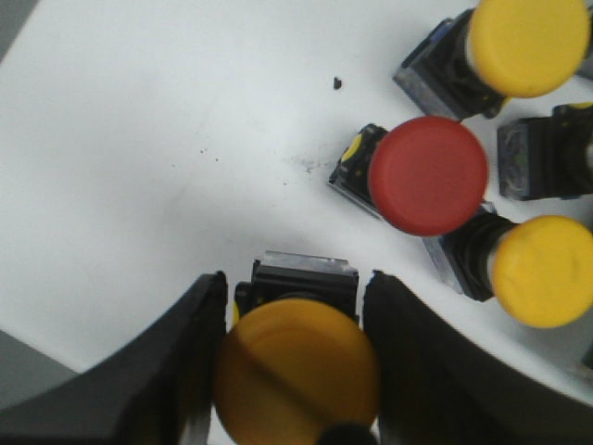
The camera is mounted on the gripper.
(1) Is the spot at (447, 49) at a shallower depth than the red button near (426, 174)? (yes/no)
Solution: no
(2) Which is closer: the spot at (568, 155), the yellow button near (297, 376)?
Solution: the yellow button near (297, 376)
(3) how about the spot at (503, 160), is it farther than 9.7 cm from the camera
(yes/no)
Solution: yes
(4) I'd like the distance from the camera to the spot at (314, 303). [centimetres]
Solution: approx. 10.7 cm
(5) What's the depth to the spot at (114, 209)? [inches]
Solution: approx. 8.2 in
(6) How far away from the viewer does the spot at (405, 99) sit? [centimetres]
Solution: approx. 21.8 cm
